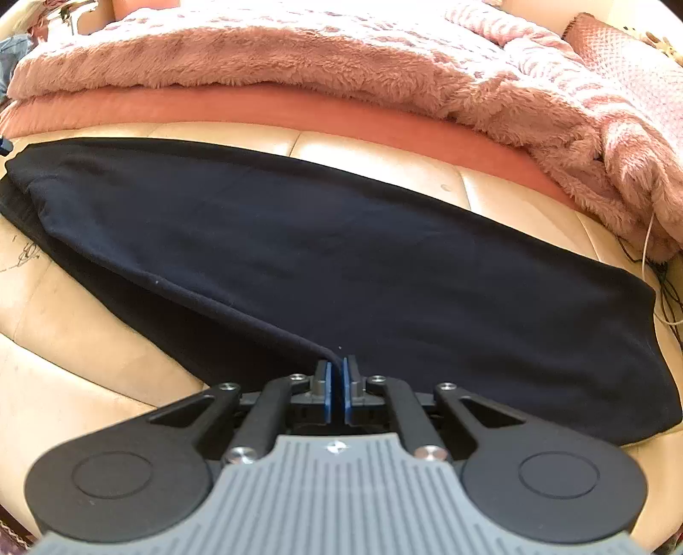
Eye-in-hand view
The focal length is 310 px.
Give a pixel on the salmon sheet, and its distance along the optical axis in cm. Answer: (299, 107), 36.8 cm
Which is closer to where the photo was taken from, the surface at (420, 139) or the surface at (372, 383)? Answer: Pretty sure it's the surface at (372, 383).
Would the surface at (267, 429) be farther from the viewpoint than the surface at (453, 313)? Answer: Nope.
